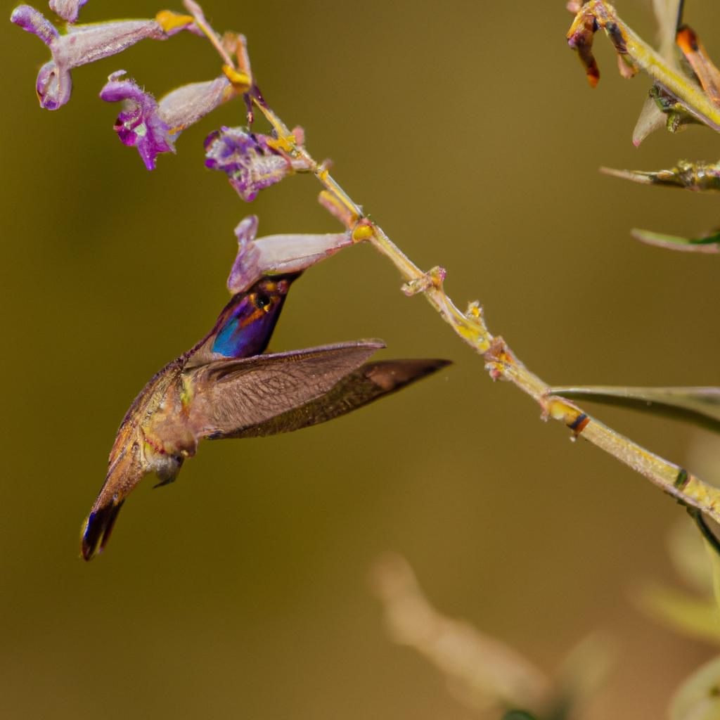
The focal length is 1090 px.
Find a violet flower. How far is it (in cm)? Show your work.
Location: (160, 114)
Endpoints: (116, 121), (235, 93)
Size in pixels = sqrt((235 - 116)^2 + (121 - 93)^2) = 122 px
True size ≈ 2.2 cm
Distance from the camera = focal length * true size / size in pixels = 1090 * 2.2 / 122 = 19.7 cm
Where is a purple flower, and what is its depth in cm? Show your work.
Location: (86, 45)
Endpoints: (40, 69), (190, 17)
Size in pixels = sqrt((190 - 40)^2 + (69 - 17)^2) = 159 px
True size ≈ 2.9 cm
Distance from the camera = focal length * true size / size in pixels = 1090 * 2.9 / 159 = 19.9 cm
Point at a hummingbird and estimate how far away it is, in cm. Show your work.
Location: (239, 396)
Endpoints: (84, 526), (446, 361)
Size in pixels = sqrt((446 - 84)^2 + (526 - 361)^2) = 398 px
True size ≈ 6.9 cm
Distance from the camera = focal length * true size / size in pixels = 1090 * 6.9 / 398 = 18.9 cm
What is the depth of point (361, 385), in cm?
18.8
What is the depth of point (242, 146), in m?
0.195
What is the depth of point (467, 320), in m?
0.189
